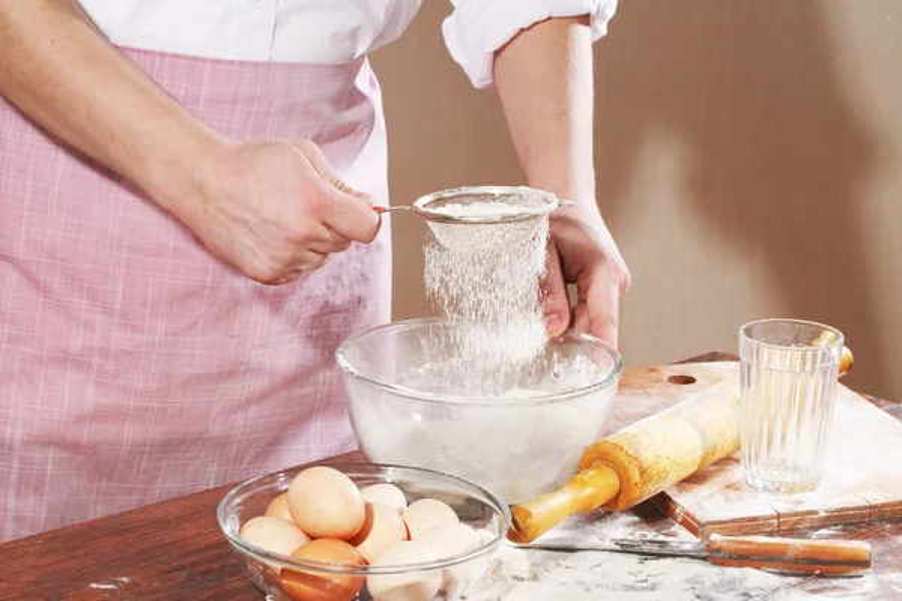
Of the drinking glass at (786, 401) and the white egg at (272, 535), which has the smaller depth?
The white egg

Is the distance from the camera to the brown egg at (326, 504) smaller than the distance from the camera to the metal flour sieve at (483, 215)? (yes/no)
Yes

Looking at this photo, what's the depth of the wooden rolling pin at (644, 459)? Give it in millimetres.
Approximately 1292 mm

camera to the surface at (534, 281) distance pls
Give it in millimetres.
Approximately 1449 mm

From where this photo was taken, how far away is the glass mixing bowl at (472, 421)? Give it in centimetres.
Approximately 129.0 cm

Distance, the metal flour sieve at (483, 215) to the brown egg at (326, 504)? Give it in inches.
Approximately 12.5 in

